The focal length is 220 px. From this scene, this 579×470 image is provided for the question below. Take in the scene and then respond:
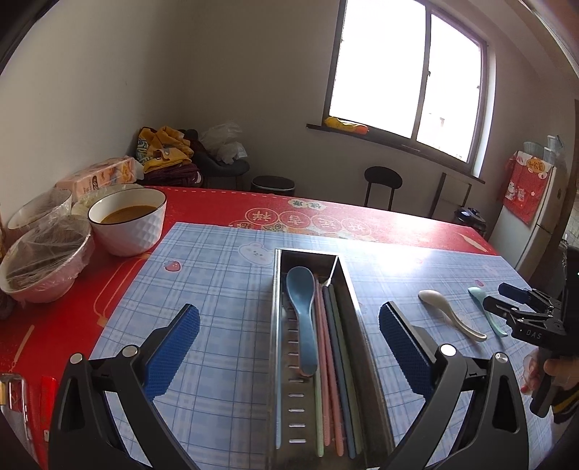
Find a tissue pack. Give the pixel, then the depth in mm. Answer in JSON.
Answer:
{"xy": [101, 177], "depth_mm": 424}

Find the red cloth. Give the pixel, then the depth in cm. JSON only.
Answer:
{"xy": [217, 206], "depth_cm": 49.2}

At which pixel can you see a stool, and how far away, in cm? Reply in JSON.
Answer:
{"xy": [382, 181], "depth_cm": 120.8}

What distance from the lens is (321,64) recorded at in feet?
3.100

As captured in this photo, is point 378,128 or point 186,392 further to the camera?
point 378,128

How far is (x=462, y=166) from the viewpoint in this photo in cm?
133.7

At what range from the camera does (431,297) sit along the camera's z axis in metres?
0.289

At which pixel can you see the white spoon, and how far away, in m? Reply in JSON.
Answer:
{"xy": [449, 315], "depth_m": 0.262}

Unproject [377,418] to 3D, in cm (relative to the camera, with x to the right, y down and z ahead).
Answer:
(7.1, 14.1, 12.4)

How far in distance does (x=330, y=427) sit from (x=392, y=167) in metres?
1.415

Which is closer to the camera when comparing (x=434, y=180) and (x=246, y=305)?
(x=246, y=305)

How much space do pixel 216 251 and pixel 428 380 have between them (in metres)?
0.333

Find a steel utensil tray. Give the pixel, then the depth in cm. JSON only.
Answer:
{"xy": [359, 327], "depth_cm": 20.5}

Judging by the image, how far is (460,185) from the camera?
1.307m

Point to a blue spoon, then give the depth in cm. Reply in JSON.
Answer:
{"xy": [302, 300], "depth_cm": 25.5}

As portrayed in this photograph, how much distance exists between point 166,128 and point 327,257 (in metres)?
0.877

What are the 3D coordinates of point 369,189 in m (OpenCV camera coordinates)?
(0.488, -0.307, 1.252)

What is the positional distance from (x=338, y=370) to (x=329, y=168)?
119.9 centimetres

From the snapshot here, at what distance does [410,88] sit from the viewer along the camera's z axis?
1089 millimetres

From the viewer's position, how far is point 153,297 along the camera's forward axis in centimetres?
23.9

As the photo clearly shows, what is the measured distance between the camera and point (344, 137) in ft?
3.799

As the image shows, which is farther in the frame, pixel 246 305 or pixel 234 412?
pixel 246 305

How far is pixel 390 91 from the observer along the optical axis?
3.660 ft
